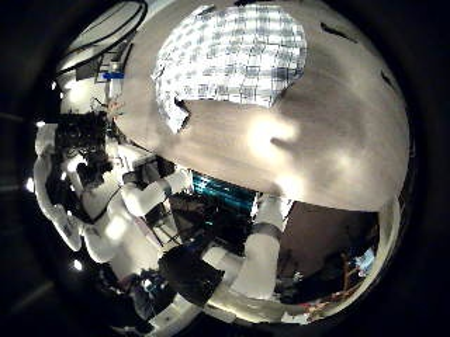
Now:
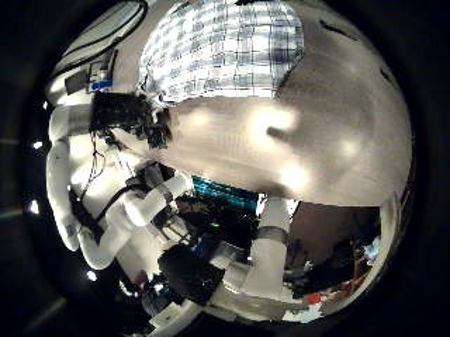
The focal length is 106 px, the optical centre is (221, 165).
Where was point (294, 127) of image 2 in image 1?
[291, 133]
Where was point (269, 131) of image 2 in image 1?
[268, 136]
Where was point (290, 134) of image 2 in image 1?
[287, 139]
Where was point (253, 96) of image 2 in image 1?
[255, 104]
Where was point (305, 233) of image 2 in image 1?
[296, 243]
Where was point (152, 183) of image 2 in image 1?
[148, 179]
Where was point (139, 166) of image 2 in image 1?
[138, 162]
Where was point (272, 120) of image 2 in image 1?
[271, 126]
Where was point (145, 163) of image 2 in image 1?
[144, 160]
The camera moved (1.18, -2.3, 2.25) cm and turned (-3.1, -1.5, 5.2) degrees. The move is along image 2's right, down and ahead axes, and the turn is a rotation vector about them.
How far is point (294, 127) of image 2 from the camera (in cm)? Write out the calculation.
In image 1: (291, 133)
Lens distortion: too large to triangulate
Depth by eye ~ 17.0 cm
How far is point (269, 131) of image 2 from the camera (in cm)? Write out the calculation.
In image 1: (268, 136)
Lens distortion: small
Without the rotation = (268, 136) rotated by (3.1, 1.5, -5.2) degrees = (269, 125)
Shift in y = 125 - 131 = -6 px, too small to triangulate
Depth by eye ~ 19.8 cm
